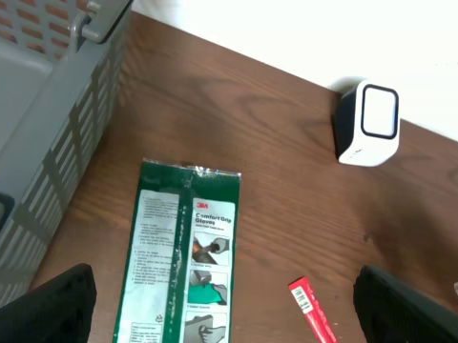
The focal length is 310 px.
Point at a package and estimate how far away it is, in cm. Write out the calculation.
Position in the image: (175, 306)
Edges: (129, 251), (233, 258)
Size in pixels = √((233 - 129)² + (258 - 251)²) = 104 px
True size ≈ 13.6 cm
Depth = focal length × true size / size in pixels = 310 × 13.6 / 104 = 40.5 cm
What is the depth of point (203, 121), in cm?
48.5
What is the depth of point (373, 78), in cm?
54.6
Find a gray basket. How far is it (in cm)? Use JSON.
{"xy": [20, 57], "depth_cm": 41.8}
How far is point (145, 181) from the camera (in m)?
0.424
